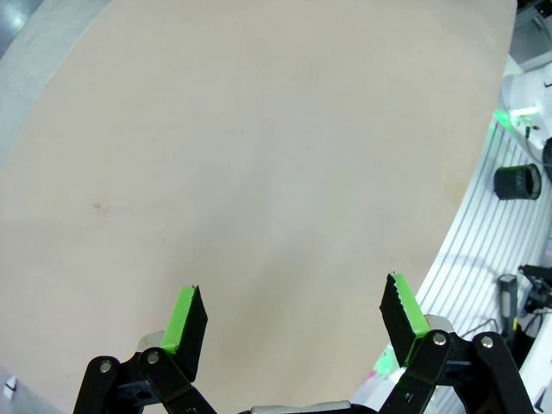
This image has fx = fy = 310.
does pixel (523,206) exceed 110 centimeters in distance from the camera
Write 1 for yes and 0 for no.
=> 0
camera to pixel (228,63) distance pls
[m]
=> 0.370 meters
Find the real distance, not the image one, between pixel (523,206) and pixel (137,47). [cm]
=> 89.9 centimeters
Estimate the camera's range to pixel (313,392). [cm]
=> 39.1 centimeters
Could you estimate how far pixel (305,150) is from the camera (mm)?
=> 387 millimeters
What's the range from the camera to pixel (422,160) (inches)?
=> 16.4 inches
